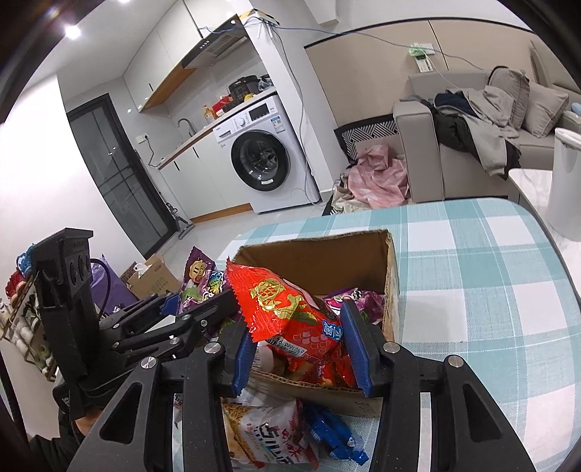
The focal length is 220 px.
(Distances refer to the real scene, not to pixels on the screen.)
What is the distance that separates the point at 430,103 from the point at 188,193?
111.73 inches

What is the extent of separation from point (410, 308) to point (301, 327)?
23.3 centimetres

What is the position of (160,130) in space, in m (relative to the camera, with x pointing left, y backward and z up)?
(2.051, -2.433, 1.775)

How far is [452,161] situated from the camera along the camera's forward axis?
1.018 meters

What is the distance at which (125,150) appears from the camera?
201.1 cm

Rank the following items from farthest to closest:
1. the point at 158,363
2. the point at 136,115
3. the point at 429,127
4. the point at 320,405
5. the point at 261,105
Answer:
the point at 136,115
the point at 261,105
the point at 429,127
the point at 320,405
the point at 158,363

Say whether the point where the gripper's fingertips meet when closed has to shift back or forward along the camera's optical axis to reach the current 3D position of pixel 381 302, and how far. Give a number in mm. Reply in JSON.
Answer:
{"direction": "forward", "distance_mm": 115}

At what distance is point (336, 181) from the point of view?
2.031m

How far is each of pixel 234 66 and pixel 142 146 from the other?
162.1cm

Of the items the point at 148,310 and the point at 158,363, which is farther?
the point at 148,310

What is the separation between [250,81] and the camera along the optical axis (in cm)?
187.0

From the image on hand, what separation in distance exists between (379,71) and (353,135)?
857mm

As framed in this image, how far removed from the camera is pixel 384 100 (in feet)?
6.269

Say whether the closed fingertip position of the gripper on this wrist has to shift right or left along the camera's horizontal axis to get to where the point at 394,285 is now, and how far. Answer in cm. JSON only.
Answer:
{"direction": "right", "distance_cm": 8.8}

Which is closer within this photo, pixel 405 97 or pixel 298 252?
pixel 298 252

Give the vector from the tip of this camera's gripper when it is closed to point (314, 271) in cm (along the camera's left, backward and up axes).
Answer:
(-1.8, -17.9, 0.8)

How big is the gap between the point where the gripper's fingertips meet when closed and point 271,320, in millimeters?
43

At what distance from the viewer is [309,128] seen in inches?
66.85

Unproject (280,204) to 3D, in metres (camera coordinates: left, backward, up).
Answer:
(0.211, -2.274, 0.483)

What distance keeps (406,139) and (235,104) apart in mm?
1771

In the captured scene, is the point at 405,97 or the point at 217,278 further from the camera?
the point at 405,97

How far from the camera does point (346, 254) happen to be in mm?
270

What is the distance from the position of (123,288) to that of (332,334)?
1818 mm

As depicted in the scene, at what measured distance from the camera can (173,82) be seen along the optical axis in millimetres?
1954

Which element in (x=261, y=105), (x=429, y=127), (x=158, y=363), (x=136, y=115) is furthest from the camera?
(x=136, y=115)

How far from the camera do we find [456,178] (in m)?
1.076

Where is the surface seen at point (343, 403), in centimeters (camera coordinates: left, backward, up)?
(-3.2, -13.8, -11.5)
